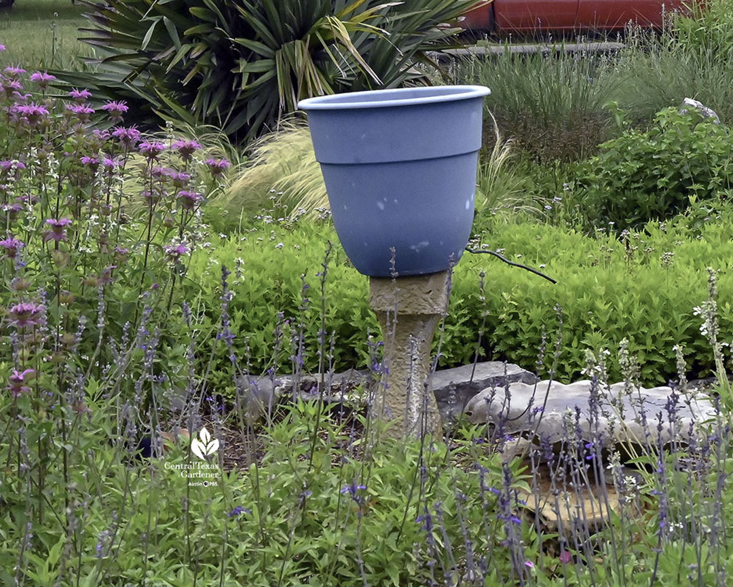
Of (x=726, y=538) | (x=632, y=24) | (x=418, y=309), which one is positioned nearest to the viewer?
(x=726, y=538)

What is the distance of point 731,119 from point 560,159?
5.08 feet

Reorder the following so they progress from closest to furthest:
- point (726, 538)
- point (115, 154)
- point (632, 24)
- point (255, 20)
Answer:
point (726, 538), point (115, 154), point (255, 20), point (632, 24)

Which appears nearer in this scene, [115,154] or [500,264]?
[500,264]

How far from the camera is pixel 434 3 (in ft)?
29.7

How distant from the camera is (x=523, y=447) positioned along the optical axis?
3482mm

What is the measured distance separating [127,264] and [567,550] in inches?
70.0

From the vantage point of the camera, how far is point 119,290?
3.46 m

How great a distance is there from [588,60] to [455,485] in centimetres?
761

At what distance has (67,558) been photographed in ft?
5.56

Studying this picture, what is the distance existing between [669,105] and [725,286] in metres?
4.71

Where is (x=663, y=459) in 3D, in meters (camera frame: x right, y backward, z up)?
(0.67, -2.21, -0.37)

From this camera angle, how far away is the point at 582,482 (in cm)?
340

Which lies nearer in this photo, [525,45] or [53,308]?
[53,308]

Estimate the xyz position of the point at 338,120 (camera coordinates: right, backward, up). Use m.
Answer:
(-0.09, -3.22, 0.56)

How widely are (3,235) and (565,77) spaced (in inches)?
237

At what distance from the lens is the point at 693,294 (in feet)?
13.6

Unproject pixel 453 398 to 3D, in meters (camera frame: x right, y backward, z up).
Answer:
(0.22, -2.56, -0.27)

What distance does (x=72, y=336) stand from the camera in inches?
89.9

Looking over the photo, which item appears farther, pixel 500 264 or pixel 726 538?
pixel 500 264

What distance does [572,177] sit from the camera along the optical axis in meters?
7.70

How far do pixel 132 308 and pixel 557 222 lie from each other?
397 cm

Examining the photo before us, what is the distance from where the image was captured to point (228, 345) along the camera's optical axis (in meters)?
2.42
